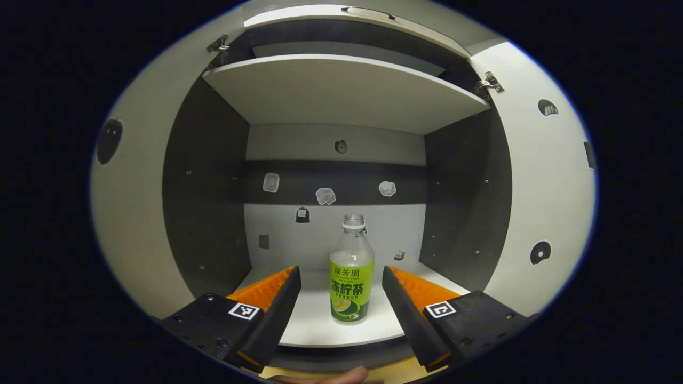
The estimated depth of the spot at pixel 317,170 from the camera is 39.3 cm.
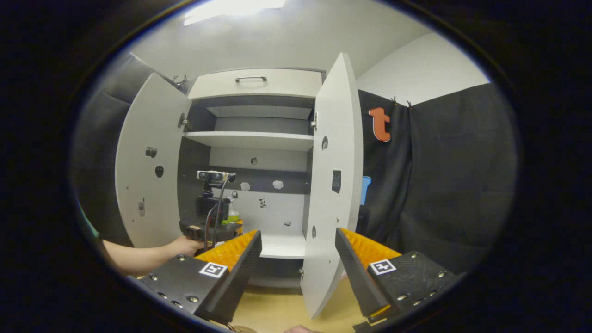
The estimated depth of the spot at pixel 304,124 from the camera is 73.0 cm.
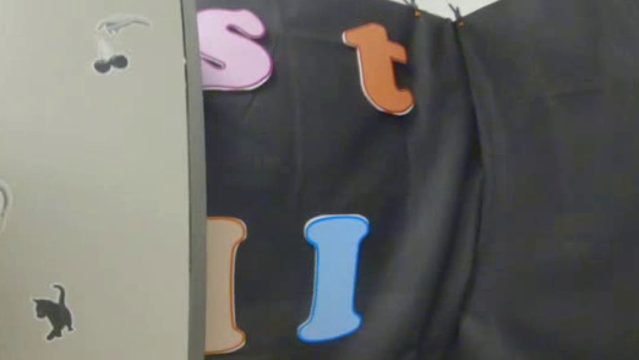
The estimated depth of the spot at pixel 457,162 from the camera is 104.1 cm.
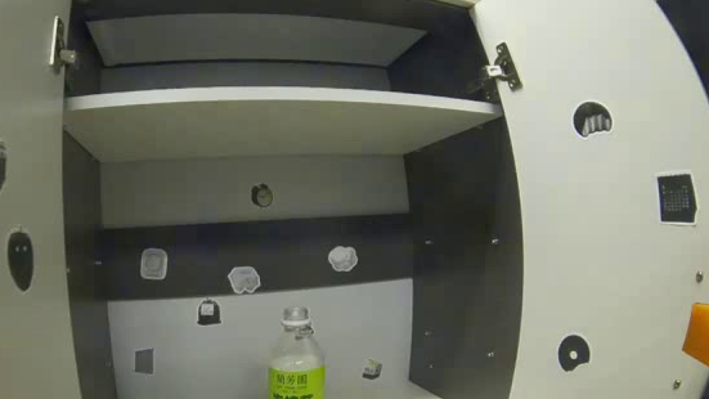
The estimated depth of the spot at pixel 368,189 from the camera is 67.7 cm.
